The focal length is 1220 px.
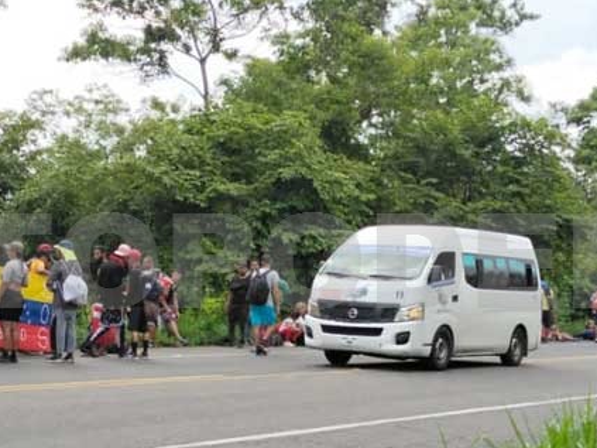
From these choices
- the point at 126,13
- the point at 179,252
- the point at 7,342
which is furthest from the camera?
the point at 126,13

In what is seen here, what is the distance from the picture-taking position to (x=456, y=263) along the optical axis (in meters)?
19.1

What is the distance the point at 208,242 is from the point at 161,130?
3725 mm

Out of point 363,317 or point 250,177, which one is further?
point 250,177

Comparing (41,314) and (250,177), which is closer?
(41,314)

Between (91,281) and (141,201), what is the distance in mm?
4775

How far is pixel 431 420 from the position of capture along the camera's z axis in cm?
1179

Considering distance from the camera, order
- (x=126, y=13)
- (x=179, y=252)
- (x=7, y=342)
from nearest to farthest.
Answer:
(x=7, y=342) < (x=179, y=252) < (x=126, y=13)

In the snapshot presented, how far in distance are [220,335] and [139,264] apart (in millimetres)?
7496

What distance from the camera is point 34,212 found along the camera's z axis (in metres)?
35.4

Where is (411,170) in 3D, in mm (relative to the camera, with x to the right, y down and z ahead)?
(3704, -1760, 40398)

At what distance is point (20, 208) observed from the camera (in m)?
36.1

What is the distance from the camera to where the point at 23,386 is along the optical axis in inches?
527

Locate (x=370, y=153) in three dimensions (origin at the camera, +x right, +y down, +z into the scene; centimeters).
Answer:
(238, -235, 4087)

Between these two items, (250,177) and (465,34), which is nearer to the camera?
(250,177)

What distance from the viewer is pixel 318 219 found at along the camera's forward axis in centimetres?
3404

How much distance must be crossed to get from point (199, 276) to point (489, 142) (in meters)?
14.4

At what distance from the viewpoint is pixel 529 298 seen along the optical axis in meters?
21.6

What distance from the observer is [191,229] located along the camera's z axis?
3218 cm

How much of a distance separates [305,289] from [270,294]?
10.4 m

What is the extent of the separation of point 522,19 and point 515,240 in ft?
104

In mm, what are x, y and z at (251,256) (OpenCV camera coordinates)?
(-1220, 844, 31436)

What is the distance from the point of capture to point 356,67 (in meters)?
40.9
